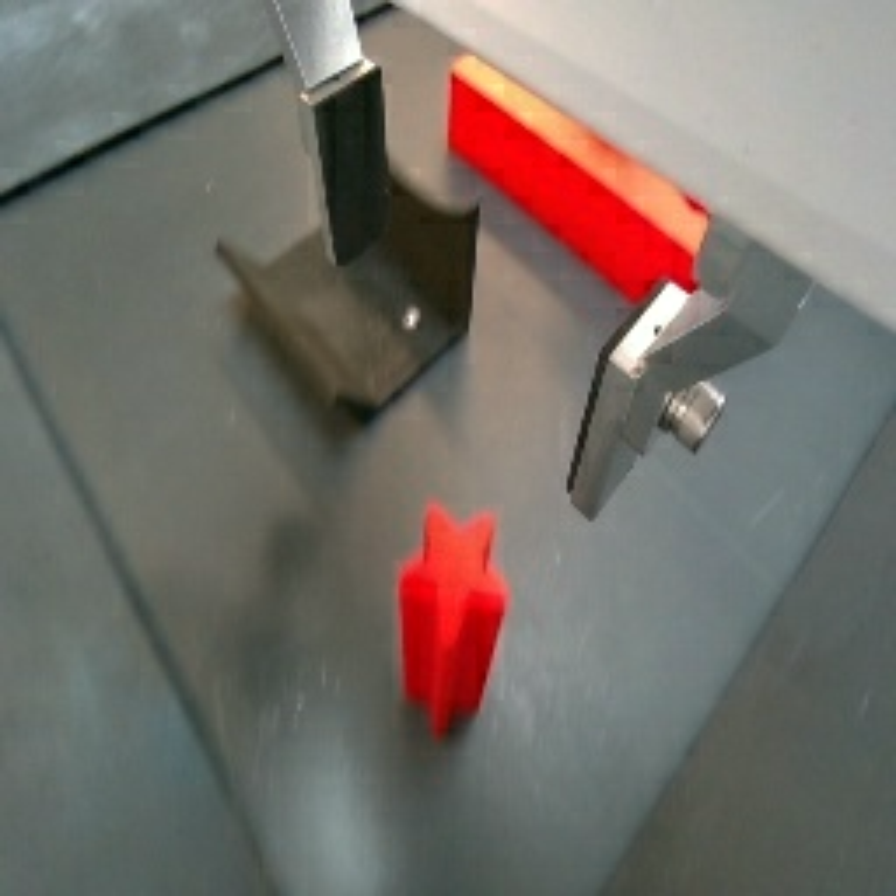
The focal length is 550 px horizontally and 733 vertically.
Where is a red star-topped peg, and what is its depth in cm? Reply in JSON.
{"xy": [453, 603], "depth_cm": 17.1}
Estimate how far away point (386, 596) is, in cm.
27.9
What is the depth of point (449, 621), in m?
0.169
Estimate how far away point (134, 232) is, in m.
0.390
